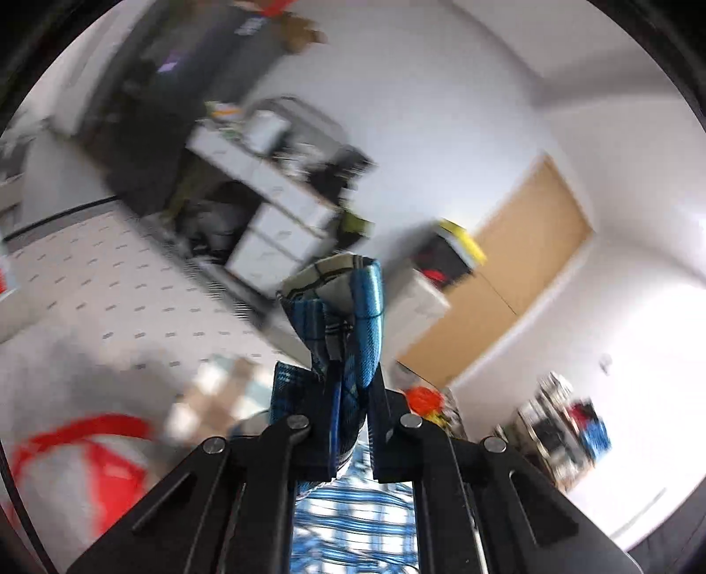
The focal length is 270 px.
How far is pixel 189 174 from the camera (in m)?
1.25

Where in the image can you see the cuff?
(339, 309)

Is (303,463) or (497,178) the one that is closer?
(303,463)

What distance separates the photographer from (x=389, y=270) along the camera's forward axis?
1.91 metres

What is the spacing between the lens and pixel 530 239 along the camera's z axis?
5.912 feet

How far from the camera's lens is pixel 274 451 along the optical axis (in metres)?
0.07

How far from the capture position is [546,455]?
3.335ft

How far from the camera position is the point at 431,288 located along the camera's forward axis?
149.7 centimetres

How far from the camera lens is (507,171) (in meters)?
1.58

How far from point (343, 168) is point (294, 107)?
635 mm

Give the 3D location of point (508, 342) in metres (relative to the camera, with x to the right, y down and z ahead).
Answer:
(1.356, 0.365, 2.094)

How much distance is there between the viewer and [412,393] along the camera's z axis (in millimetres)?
1819

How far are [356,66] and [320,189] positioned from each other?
96.9cm

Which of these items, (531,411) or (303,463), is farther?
(531,411)

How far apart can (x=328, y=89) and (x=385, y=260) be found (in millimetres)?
1262

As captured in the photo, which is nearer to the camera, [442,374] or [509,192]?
[509,192]

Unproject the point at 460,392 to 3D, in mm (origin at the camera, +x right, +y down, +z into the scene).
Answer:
(958, 817, 2207)

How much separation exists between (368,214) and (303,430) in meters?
1.79
